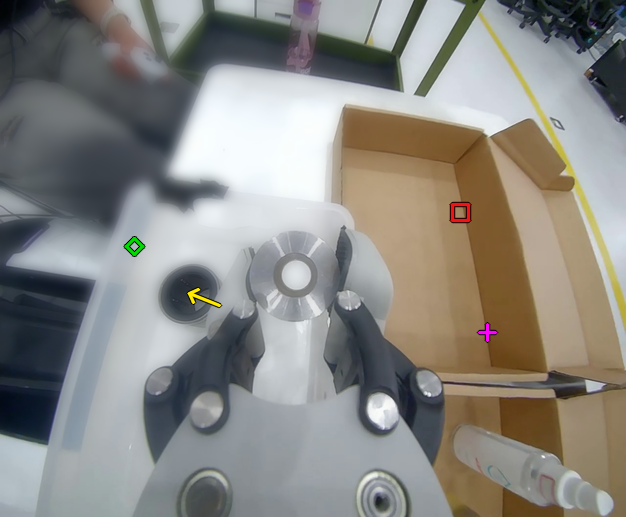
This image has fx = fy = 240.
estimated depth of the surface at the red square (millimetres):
335
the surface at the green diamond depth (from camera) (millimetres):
201
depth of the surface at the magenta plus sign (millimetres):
273
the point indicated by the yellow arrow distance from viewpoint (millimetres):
238
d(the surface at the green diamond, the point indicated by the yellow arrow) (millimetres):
68
